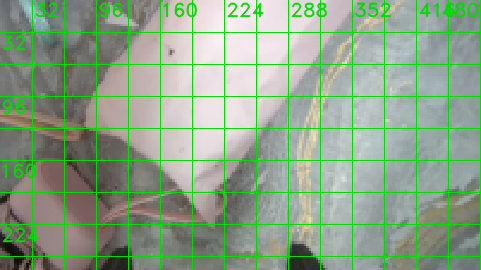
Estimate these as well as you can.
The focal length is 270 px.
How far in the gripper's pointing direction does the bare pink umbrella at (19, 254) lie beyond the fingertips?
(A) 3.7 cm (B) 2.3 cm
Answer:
B
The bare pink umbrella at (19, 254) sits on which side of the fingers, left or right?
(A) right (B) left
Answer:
B
